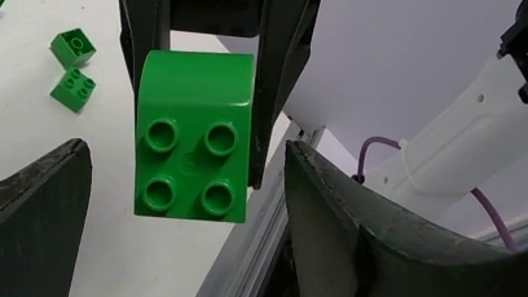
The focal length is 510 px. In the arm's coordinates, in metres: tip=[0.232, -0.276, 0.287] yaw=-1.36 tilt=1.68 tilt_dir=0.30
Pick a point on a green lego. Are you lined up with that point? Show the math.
Green lego: pixel (194, 94)
Where the gripper would land if lowered vertically: (185, 150)
Offset right in the image ≈ -0.009 m
Offset up in the image ≈ 0.005 m
Image right, in the arm's axes = (cos(yaw), sin(yaw)) = (cos(-1.36), sin(-1.36)) = (0.209, -0.978)
Image up, in the arm's axes = (-sin(yaw), cos(yaw)) = (0.978, 0.209)
Move = offset right * image right + offset up * image up = -0.009 * (0.209, -0.978) + 0.005 * (0.978, 0.209) = (0.003, 0.010) m
Target = tip + move = (0.232, -0.276) + (0.003, 0.010) = (0.235, -0.266) m
Distance to move = sqrt(0.003^2 + 0.010^2) = 0.010 m
Lined up (within 0.02 m)? 0.010 < 0.02, so yes
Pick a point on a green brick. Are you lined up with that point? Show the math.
Green brick: pixel (71, 47)
Where the gripper would land if lowered vertically: (185, 150)
Offset right in the image ≈ 0.028 m (measured parallel to the ground, though from here the point appears left of the landing spot)
Offset up in the image ≈ 0.314 m
Image right, in the arm's axes = (cos(yaw), sin(yaw)) = (cos(-1.36), sin(-1.36)) = (0.209, -0.978)
Image up, in the arm's axes = (-sin(yaw), cos(yaw)) = (0.978, 0.209)
Move = offset right * image right + offset up * image up = 0.028 * (0.209, -0.978) + 0.314 * (0.978, 0.209) = (0.313, 0.038) m
Target = tip + move = (0.232, -0.276) + (0.313, 0.038) = (0.545, -0.238) m
Distance to move = sqrt(0.313^2 + 0.038^2) = 0.315 m
Lined up (within 0.02 m)? 0.315 >= 0.02, so no
